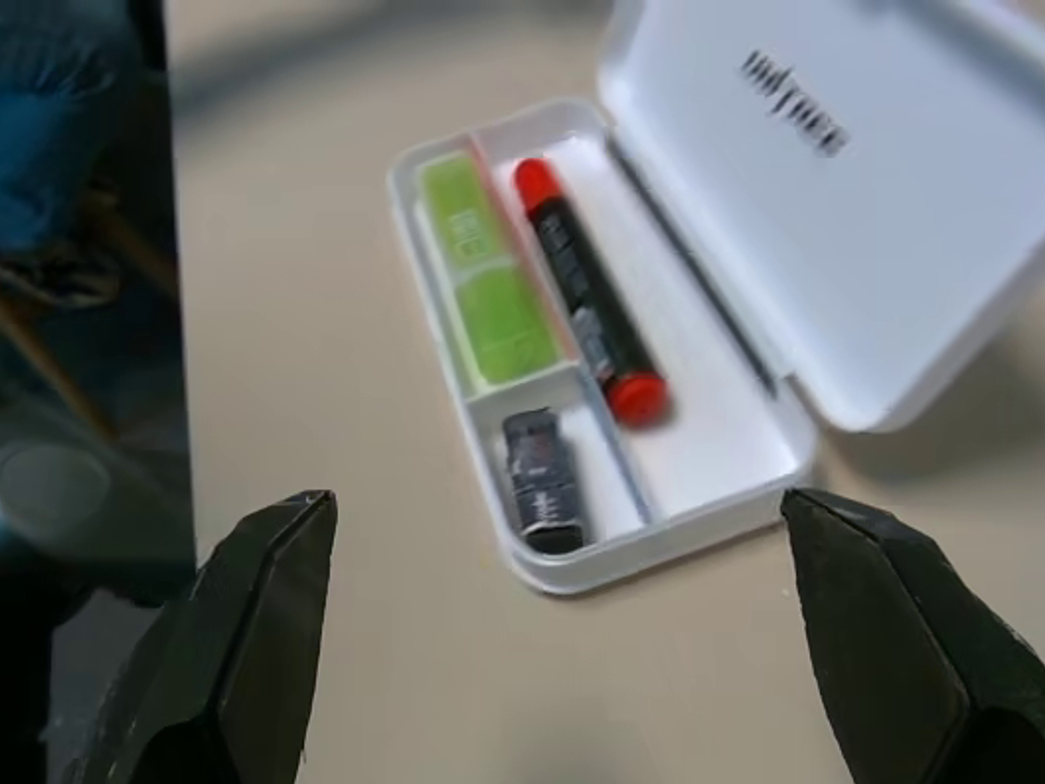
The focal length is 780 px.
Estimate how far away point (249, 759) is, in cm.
8.3
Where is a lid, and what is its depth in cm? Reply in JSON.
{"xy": [874, 166], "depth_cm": 18.8}
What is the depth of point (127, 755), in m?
0.07
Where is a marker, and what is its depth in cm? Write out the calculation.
Location: (615, 354)
Opposite edges: (565, 303), (610, 281)
Apparent span = √((610 - 565)² + (303 - 281)²) = 50 px
True span ≈ 1.5 cm
Depth = focal length · true span / apparent span = 780 · 1.5 / 50 = 23.4 cm
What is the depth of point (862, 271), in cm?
19.3
